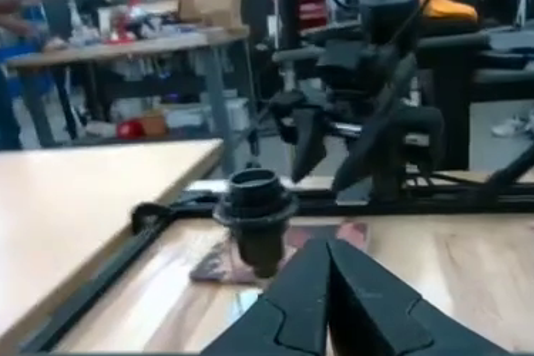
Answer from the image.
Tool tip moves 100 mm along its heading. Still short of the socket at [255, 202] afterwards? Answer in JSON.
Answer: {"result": true}
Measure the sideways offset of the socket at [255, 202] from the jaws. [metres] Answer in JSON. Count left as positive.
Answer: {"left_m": 0.029}
